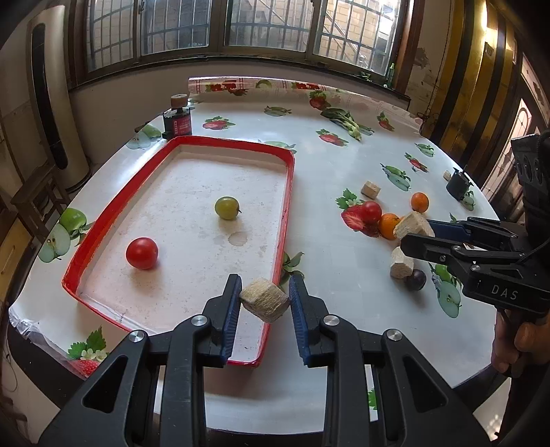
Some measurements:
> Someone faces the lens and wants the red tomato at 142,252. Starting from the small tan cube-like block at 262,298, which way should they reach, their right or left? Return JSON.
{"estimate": "right"}
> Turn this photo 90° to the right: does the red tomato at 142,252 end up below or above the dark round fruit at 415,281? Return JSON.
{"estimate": "above"}
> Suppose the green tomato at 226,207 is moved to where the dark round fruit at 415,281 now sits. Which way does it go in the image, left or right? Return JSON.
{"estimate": "right"}
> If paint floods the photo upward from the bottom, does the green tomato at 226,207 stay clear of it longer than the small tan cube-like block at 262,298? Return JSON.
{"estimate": "yes"}
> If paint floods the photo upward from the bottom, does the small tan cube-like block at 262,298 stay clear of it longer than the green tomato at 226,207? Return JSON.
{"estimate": "no"}
